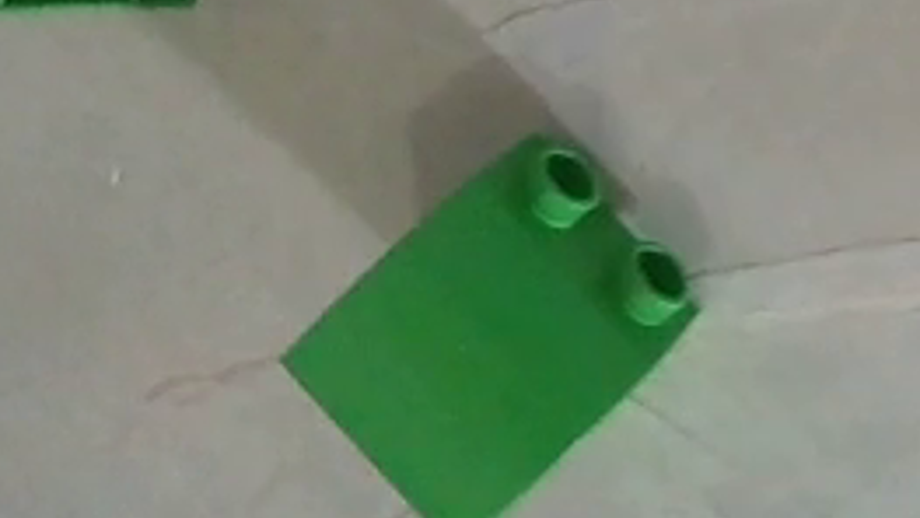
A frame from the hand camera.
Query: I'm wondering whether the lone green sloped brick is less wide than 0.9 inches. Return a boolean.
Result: false
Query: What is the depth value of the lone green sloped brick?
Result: 6.2 inches
